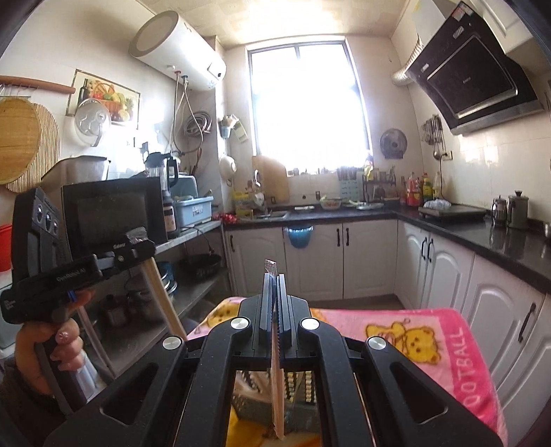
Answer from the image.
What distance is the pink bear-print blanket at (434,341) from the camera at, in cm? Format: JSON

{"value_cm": 37.0}

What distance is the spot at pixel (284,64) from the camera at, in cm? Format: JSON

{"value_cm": 192.2}

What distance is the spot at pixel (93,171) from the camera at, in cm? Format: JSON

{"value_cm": 51.9}

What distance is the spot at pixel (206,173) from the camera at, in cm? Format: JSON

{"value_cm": 175.9}

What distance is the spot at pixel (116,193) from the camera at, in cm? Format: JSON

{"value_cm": 57.1}

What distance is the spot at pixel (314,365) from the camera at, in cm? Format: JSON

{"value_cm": 6.4}

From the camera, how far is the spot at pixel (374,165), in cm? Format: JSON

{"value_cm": 179.8}

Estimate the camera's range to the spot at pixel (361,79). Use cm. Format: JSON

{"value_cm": 170.5}

